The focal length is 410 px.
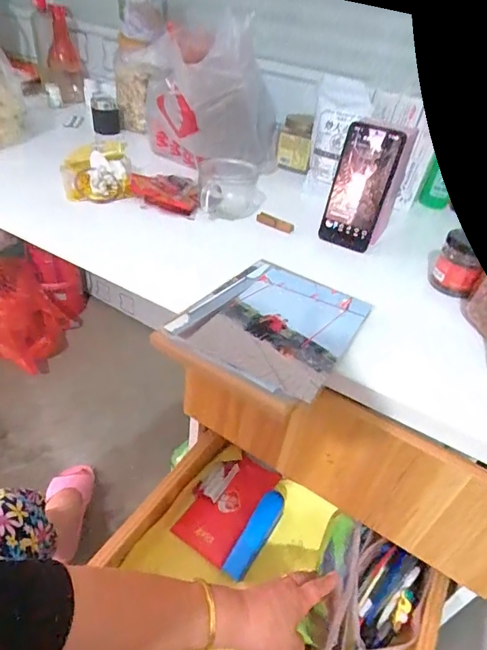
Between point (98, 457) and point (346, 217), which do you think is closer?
point (346, 217)

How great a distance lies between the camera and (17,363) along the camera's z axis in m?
1.356

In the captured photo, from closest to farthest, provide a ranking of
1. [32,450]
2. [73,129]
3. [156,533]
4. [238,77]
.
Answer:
[156,533], [238,77], [73,129], [32,450]

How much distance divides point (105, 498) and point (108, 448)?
169 mm

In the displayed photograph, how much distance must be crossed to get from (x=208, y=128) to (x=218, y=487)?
60.9 centimetres

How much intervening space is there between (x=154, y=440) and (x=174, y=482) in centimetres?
66.0

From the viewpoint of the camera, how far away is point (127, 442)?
117.3 centimetres

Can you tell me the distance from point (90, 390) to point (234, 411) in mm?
1008

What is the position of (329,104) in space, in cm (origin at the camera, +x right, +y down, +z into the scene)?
(14.7, -37.8, 71.0)

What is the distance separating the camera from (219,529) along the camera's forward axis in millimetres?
569

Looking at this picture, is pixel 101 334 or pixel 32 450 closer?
pixel 32 450

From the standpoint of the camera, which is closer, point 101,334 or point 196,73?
point 196,73

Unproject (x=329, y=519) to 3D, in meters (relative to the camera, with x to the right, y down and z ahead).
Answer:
(0.125, 0.280, 0.597)

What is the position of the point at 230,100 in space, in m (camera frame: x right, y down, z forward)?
(-0.023, -0.388, 0.715)

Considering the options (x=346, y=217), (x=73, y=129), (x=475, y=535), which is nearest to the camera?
(x=475, y=535)

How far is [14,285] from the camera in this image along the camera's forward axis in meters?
1.295

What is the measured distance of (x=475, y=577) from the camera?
1.393ft

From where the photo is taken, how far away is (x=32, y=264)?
54.49 inches

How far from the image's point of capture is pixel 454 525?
41.0 cm

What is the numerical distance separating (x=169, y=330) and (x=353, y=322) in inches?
7.53

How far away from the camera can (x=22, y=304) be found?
131.2 cm

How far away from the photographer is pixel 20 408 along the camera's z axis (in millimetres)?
1307

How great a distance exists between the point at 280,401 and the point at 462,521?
226 millimetres
